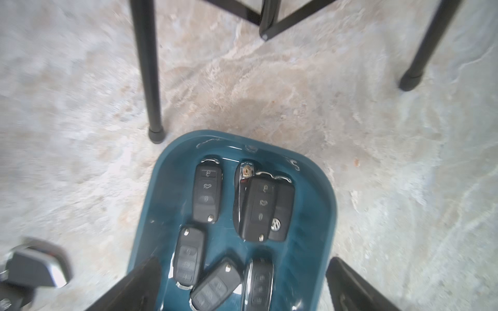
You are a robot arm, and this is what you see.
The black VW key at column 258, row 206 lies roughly 0.090 m from the fingertips.
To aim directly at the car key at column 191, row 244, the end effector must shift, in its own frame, down.
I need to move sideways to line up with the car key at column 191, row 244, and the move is 0.062 m to the left.
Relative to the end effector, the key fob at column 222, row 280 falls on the left.
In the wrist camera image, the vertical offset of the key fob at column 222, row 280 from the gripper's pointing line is 0.116 m down.
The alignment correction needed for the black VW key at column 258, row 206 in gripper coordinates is 0.015 m to the right and 0.033 m down.
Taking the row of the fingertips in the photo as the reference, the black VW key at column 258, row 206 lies above it.
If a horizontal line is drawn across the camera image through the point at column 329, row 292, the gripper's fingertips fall above it.
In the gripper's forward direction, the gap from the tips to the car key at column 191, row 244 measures 0.080 m.
